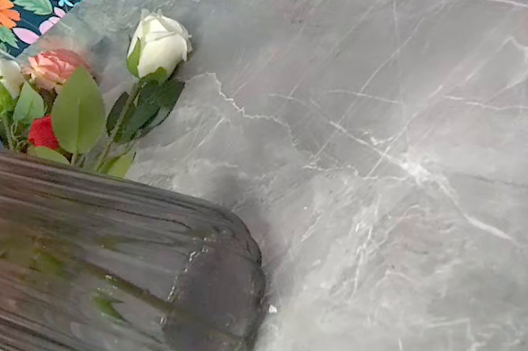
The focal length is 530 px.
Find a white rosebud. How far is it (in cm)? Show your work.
Location: (161, 39)
Endpoints: (147, 76), (172, 19)
Span in the image = √((172 − 147)² + (76 − 19)²) = 62 px
Actual span ≈ 5.0 cm
Distance = focal length × actual span ÷ span in the image = 530 × 5.0 ÷ 62 = 42.7 cm
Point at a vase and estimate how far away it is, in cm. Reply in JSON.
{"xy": [93, 273], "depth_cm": 23.5}
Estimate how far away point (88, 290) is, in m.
0.233
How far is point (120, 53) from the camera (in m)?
0.585
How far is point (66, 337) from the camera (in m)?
0.230
